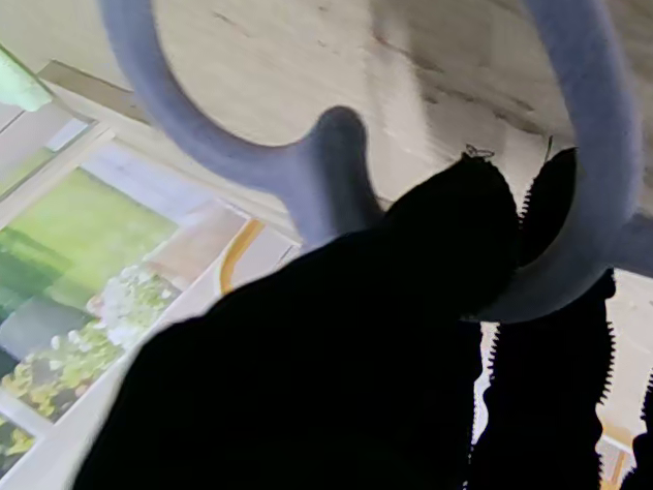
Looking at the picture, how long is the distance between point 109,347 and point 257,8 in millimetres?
412

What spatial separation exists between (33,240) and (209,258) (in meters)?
0.151

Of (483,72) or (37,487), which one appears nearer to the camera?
(483,72)

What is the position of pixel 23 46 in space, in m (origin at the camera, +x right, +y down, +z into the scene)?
(-0.170, -0.116, 0.380)

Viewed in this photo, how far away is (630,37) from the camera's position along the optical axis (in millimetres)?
101

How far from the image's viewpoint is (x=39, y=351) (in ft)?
1.743

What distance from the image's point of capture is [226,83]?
244 mm

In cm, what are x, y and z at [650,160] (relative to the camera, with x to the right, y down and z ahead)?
(7.8, -2.1, 12.4)

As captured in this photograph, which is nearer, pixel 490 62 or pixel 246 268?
pixel 490 62

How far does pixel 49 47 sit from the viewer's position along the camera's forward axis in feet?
1.167

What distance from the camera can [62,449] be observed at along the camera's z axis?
49.2cm

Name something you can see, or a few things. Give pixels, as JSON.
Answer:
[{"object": "curved grey bar", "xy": [591, 124]}]

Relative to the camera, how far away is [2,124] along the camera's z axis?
0.651 m

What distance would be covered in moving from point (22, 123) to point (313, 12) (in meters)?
0.568

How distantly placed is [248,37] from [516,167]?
0.102 metres

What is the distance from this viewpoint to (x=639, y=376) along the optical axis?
0.786 feet

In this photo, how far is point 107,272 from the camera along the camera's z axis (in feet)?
1.858

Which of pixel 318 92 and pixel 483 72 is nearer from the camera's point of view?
pixel 483 72
